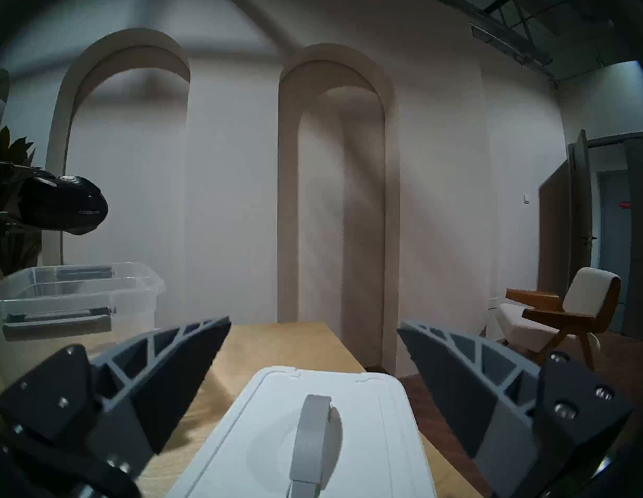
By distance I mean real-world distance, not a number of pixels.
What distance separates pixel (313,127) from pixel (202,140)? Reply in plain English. That's roughly 0.72 metres.
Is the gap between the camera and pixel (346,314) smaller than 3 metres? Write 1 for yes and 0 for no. 1
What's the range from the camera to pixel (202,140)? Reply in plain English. Pixel (202,140) sits about 1.28 metres away.
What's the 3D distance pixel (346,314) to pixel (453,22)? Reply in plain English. approx 2.53 metres
